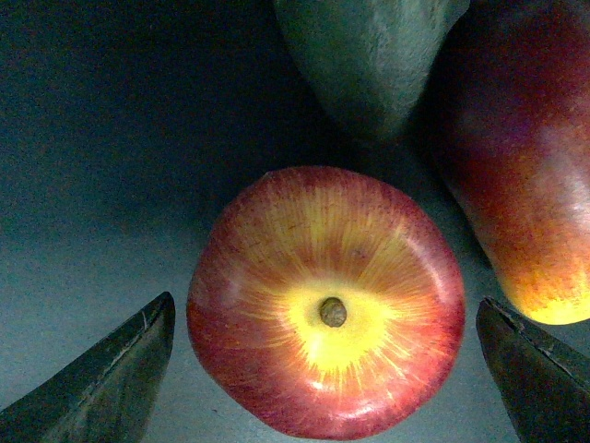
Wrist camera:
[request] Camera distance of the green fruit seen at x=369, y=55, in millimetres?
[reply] 103
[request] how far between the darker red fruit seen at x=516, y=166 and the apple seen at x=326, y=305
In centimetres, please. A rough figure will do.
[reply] 7
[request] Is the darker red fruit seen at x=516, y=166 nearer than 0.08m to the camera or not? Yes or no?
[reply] No.
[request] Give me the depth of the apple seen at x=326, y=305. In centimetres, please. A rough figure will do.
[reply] 9
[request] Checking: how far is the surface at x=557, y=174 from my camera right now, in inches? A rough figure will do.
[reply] 4
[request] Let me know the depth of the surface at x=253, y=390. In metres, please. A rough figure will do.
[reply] 0.09
